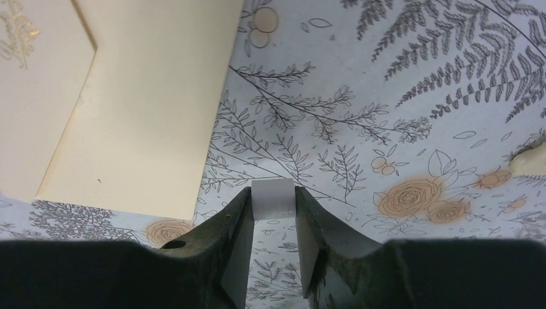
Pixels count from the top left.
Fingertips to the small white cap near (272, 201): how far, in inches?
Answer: Around 0.5 inches
